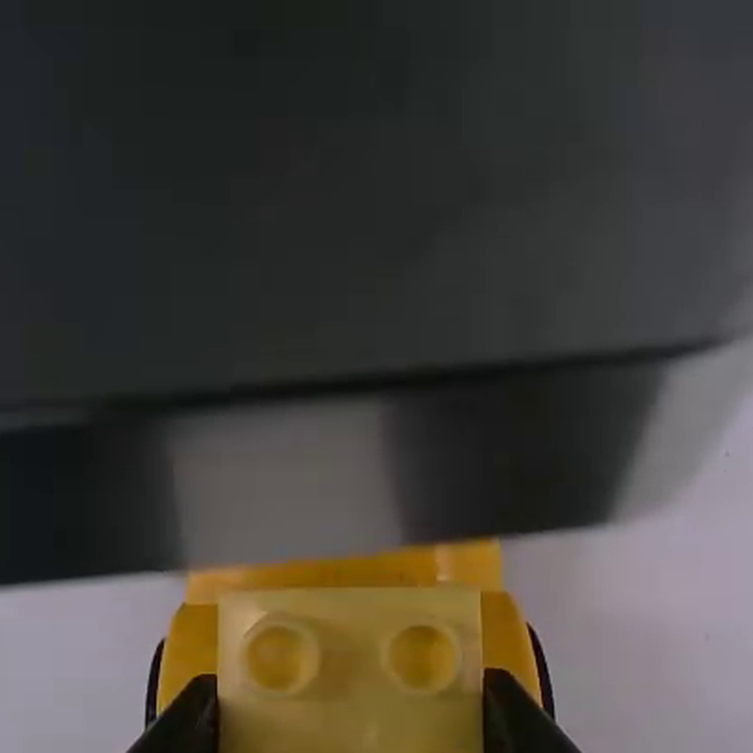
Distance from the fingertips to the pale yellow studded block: 7 mm.
